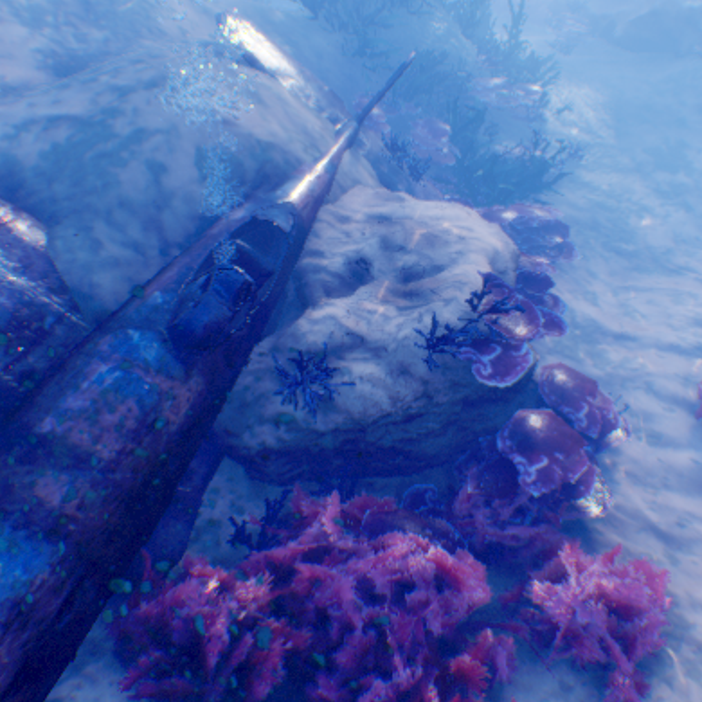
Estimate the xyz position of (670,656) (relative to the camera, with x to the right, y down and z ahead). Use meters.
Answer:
(2.83, 2.64, 5.20)

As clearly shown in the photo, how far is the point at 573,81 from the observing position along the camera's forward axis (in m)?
16.1

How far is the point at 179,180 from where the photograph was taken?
689 cm

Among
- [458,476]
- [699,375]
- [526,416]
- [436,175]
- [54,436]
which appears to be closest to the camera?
[54,436]

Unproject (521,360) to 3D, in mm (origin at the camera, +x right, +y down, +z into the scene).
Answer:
(1762, 75, 5811)

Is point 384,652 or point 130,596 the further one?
point 130,596

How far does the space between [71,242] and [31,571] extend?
3663 millimetres

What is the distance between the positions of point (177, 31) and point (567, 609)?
35.6ft

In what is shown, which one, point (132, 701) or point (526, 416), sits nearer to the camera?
point (132, 701)

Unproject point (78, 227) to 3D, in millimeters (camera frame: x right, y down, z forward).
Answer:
(-2923, -1388, 6472)

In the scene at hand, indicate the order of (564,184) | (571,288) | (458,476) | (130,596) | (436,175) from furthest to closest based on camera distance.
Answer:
(564,184), (436,175), (571,288), (458,476), (130,596)

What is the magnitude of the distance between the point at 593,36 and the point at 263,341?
18641mm

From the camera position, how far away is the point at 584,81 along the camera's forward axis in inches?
632

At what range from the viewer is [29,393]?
16.6 ft

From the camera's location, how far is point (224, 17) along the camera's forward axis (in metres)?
8.76

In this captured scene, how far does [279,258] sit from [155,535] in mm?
3146

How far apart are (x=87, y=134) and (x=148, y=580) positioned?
16.1 feet

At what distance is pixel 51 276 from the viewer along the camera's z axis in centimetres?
624

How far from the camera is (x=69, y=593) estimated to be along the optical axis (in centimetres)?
415

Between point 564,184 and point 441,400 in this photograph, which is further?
point 564,184

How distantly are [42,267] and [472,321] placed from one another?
14.8 feet

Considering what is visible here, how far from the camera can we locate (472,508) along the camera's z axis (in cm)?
592

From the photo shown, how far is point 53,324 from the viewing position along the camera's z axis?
6.03 metres
